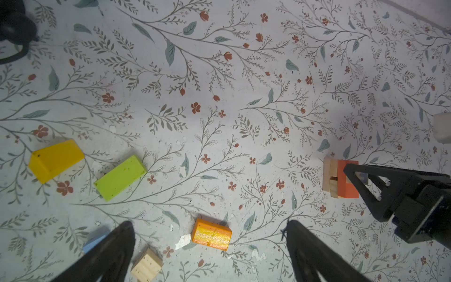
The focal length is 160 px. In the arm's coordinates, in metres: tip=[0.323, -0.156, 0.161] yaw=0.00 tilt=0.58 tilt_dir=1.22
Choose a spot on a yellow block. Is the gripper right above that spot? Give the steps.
Yellow block: pixel (55, 159)
Going straight down, the gripper lands at: (188, 182)
Offset right in the picture ≈ -0.163 m
Offset up in the picture ≈ 0.036 m
Picture right, in the arm's axes = (cos(yaw), sin(yaw)) = (cos(0.00), sin(0.00)) = (1.000, 0.000)
Picture up, in the arm's axes = (-sin(yaw), cos(yaw)) = (0.000, 1.000)
Move = offset right · picture right + offset up · picture up = -0.163 · (1.000, 0.000) + 0.036 · (0.000, 1.000) = (-0.163, 0.036) m
New position = tip + move = (0.323, -0.156) + (-0.163, 0.036) = (0.160, -0.120) m
Distance to move = √((-0.163)² + 0.036²) = 0.167 m
Lined up (within 0.02 m)? 0.167 ≥ 0.02, so no
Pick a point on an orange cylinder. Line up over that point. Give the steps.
Orange cylinder: pixel (212, 234)
Going straight down, the gripper lands at: (188, 182)
Offset right in the picture ≈ 0.036 m
Offset up in the picture ≈ -0.072 m
Picture right, in the arm's axes = (cos(yaw), sin(yaw)) = (cos(0.00), sin(0.00)) = (1.000, 0.000)
Picture up, in the arm's axes = (-sin(yaw), cos(yaw)) = (0.000, 1.000)
Move = offset right · picture right + offset up · picture up = 0.036 · (1.000, 0.000) + (-0.072) · (0.000, 1.000) = (0.036, -0.072) m
New position = tip + move = (0.323, -0.156) + (0.036, -0.072) = (0.359, -0.228) m
Distance to move = √(0.036² + (-0.072)²) = 0.080 m
Lined up already (within 0.02 m)? 0.080 ≥ 0.02, so no
